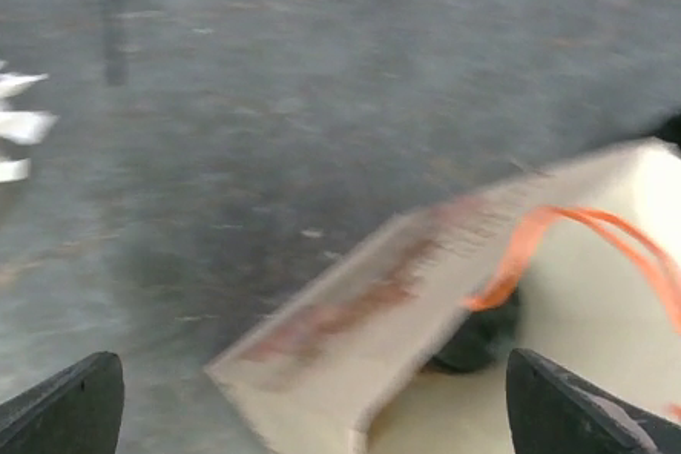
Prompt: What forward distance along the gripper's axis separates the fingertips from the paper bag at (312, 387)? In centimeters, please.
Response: 8.3 centimeters

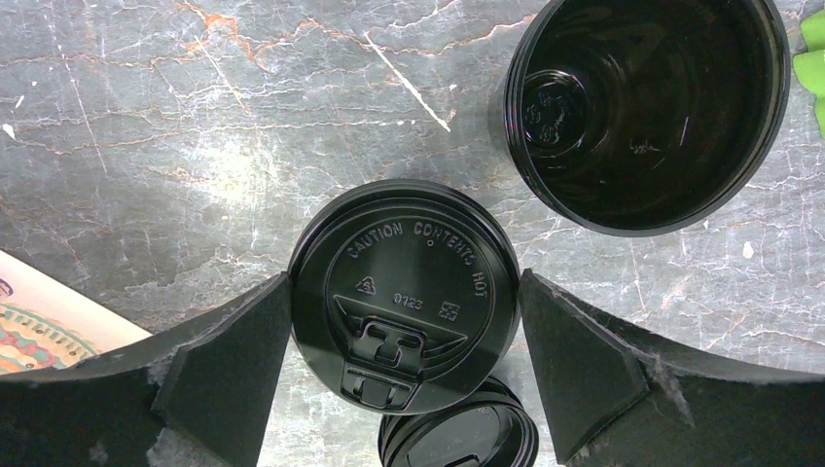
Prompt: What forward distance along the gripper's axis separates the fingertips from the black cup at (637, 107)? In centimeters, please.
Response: 8.7 centimeters

